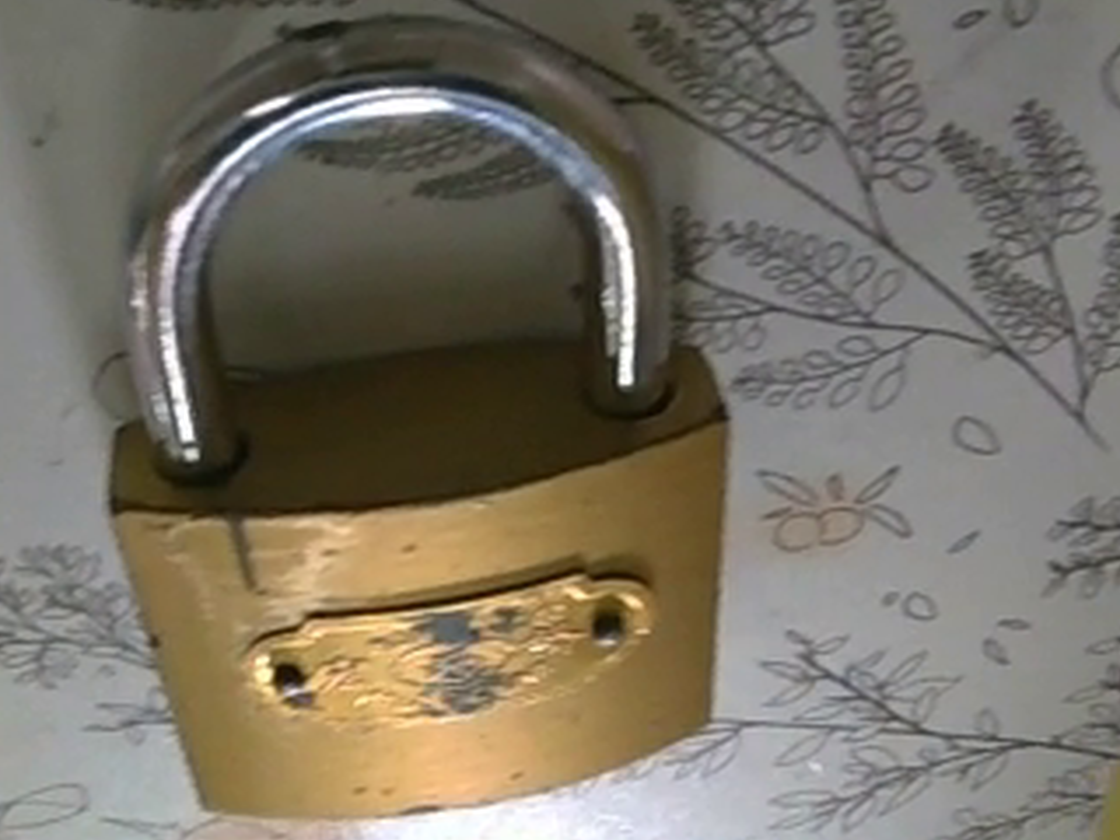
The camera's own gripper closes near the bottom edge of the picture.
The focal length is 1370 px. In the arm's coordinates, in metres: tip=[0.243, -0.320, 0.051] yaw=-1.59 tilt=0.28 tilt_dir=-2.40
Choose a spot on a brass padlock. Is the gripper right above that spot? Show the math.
Brass padlock: at (428, 586)
Spot straight below the gripper: (470, 637)
Gap right in the image ≈ -0.003 m
Gap up in the image ≈ 0.006 m
Image right, in the arm's axes = (cos(yaw), sin(yaw)) = (cos(-1.59), sin(-1.59)) = (-0.019, -1.000)
Image up, in the arm's axes = (-sin(yaw), cos(yaw)) = (1.000, -0.019)
Move = gap right × image right + gap up × image up = -0.003 × (-0.019, -1.000) + 0.006 × (1.000, -0.019) = (0.006, 0.003) m
New position = tip + move = (0.243, -0.320) + (0.006, 0.003) = (0.249, -0.317) m
Length of the move = √(0.006² + 0.003²) = 0.007 m
Lined up (within 0.02 m)? 0.007 < 0.02, so yes
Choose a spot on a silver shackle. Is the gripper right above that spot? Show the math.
Silver shackle: at (327, 78)
Spot straight below the gripper: (470, 637)
Gap right in the image ≈ -0.006 m
Gap up in the image ≈ 0.044 m
Image right, in the arm's axes = (cos(yaw), sin(yaw)) = (cos(-1.59), sin(-1.59)) = (-0.019, -1.000)
Image up, in the arm's axes = (-sin(yaw), cos(yaw)) = (1.000, -0.019)
Move = gap right × image right + gap up × image up = -0.006 × (-0.019, -1.000) + 0.044 × (1.000, -0.019) = (0.044, 0.005) m
New position = tip + move = (0.243, -0.320) + (0.044, 0.005) = (0.287, -0.315) m
Length of the move = √(0.044² + 0.005²) = 0.044 m
Lined up (within 0.02 m)? 0.044 ≥ 0.02, so no
